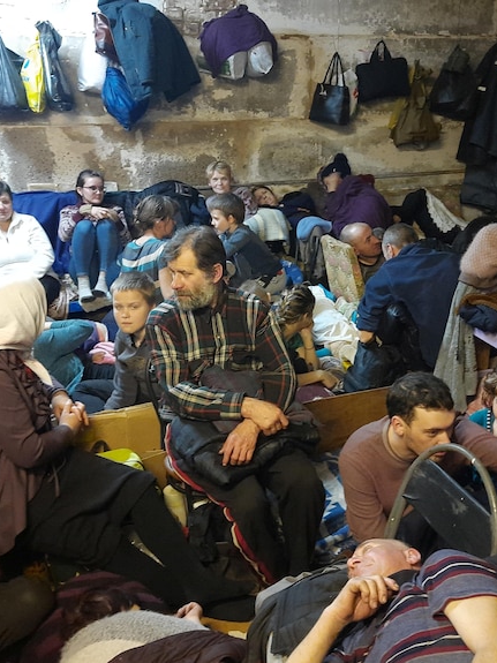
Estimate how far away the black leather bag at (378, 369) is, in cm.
374.8
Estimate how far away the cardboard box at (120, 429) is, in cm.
299.8
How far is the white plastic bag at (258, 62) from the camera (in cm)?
608.2
